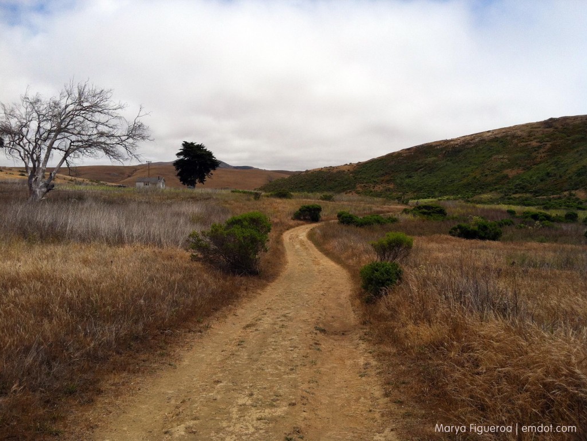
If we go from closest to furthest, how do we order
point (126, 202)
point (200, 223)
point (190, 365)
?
point (190, 365) < point (200, 223) < point (126, 202)

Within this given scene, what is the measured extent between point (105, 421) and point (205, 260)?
227 inches

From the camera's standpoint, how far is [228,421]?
3.14 m

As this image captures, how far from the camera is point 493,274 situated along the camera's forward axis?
7.22 meters

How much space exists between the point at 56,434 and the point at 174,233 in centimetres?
882

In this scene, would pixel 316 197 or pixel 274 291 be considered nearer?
pixel 274 291

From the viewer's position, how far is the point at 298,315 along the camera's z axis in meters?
6.56

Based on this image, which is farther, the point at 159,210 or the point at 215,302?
the point at 159,210

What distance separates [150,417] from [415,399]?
2695 mm

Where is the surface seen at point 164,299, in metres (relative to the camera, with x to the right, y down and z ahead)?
(-2.25, 1.38, 5.82)

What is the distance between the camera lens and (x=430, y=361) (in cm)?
406

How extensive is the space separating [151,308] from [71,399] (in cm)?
208

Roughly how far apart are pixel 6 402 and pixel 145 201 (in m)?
23.4

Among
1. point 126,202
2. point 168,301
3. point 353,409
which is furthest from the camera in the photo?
point 126,202

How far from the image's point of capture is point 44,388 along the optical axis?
10.8 feet

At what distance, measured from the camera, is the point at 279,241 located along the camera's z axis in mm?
16265

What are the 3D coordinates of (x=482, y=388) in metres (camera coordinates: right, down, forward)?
(1.81, 1.61, 3.19)

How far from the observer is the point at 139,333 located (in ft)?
15.6

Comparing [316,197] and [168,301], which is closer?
[168,301]

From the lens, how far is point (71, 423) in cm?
304

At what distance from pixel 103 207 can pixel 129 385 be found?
13.6 meters

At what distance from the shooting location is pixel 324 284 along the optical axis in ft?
30.0

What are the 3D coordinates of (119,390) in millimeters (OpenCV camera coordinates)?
(-1905, 1858, 3653)
